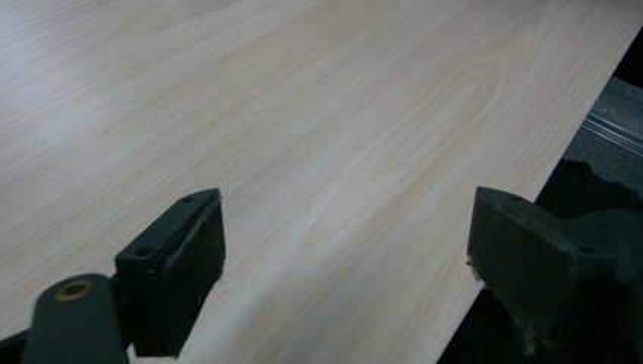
| Euclidean the spot at pixel (464, 76)–the spot at pixel (431, 281) (centimetres) | 14.4 |
| the spot at pixel (431, 281) depth estimate (centimetres) | 13.8 |
| the spot at pixel (164, 243) depth value (centimetres) | 6.8 |
| direct distance the spot at pixel (408, 234)–the spot at pixel (164, 243) (centimetres) | 11.0 |
| the spot at pixel (316, 220) z-depth (centimetres) | 15.0 |
| real distance the spot at pixel (40, 241) to the spot at pixel (247, 251) (centimetres) | 8.6 |
| depth to the spot at pixel (247, 251) (centimetres) | 14.0 |
| depth reading for the spot at pixel (40, 241) (centimetres) | 13.6 |
